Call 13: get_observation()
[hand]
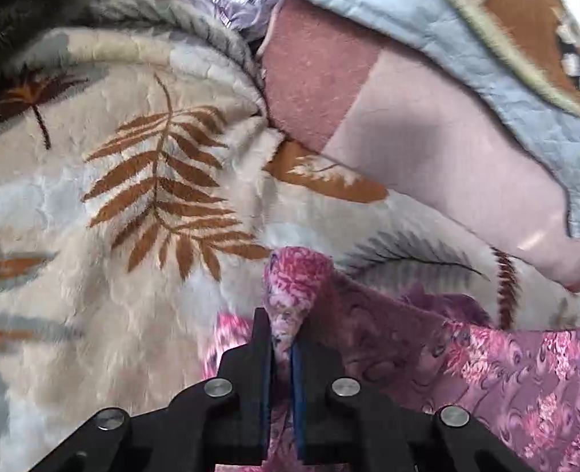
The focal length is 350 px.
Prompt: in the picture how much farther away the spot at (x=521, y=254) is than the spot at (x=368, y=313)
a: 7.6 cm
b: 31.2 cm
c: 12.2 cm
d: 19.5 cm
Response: b

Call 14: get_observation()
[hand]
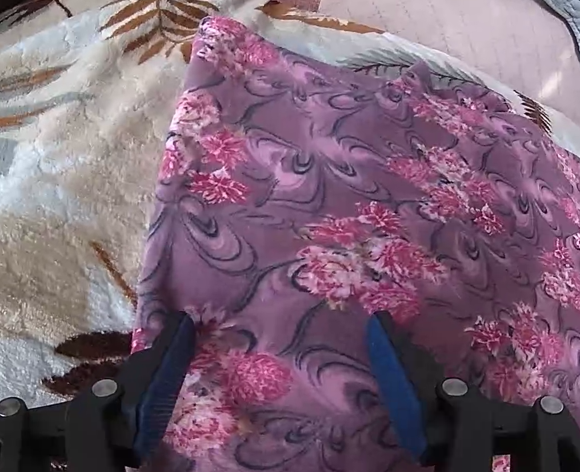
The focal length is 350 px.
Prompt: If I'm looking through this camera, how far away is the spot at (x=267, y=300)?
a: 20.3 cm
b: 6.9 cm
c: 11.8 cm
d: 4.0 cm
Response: c

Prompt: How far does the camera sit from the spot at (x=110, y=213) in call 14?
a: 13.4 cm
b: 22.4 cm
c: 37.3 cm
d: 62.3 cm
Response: a

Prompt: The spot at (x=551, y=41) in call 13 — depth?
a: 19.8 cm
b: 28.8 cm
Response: a

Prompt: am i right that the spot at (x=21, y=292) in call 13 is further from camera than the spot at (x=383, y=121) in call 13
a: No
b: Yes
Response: a

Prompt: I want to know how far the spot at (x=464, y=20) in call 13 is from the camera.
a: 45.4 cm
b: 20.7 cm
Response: b

